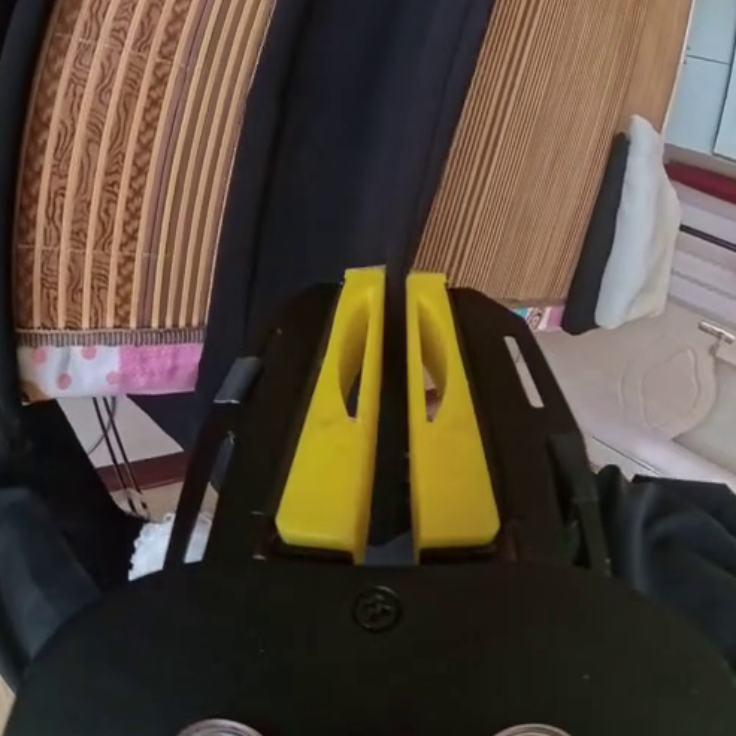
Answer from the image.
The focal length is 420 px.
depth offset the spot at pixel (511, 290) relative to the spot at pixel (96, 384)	33.0 cm
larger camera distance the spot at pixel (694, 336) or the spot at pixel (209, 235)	The spot at pixel (694, 336)
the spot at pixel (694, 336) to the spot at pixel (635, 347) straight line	35.0 cm
